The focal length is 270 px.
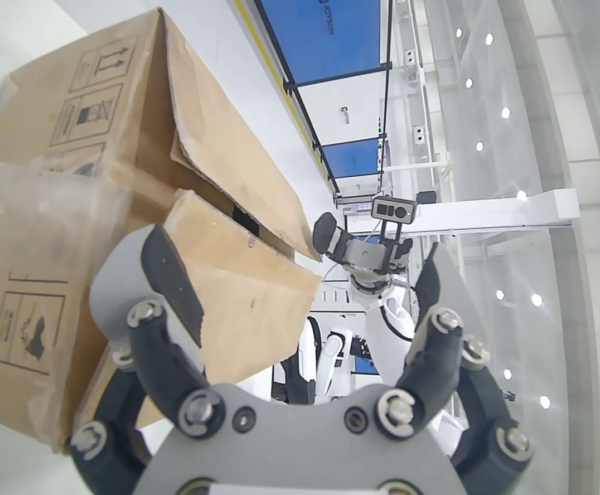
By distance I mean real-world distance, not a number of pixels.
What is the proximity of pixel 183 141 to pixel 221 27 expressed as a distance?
2.075 metres

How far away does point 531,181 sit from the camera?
210.47 inches

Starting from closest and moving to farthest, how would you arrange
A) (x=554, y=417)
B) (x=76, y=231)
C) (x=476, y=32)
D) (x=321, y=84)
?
(x=76, y=231), (x=321, y=84), (x=554, y=417), (x=476, y=32)

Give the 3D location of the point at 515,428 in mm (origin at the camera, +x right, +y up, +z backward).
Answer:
(56, -47, -66)

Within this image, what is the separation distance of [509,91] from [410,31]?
2.643 m

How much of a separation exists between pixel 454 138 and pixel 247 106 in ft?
21.464

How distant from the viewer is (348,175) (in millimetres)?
5231

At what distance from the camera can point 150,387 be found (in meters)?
0.069

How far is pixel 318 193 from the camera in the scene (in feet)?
14.932

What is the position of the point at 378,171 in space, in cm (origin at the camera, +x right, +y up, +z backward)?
(151.5, 145.6, -504.7)

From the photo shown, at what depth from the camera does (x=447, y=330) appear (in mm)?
80

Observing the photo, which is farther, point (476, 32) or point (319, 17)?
point (476, 32)

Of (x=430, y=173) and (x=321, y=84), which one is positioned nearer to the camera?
(x=321, y=84)

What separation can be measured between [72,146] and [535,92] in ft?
25.571

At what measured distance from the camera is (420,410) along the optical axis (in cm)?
6.4

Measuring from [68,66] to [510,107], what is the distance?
26.432 feet

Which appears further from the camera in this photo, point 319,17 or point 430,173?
point 430,173

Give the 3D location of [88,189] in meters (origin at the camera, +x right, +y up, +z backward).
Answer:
(-0.102, 0.028, -0.123)

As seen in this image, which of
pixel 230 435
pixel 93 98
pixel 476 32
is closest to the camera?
pixel 230 435

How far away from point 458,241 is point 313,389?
6281 millimetres

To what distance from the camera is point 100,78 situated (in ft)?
0.472

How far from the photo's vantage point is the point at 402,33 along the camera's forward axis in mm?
5497

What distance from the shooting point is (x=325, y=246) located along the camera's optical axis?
0.369 m
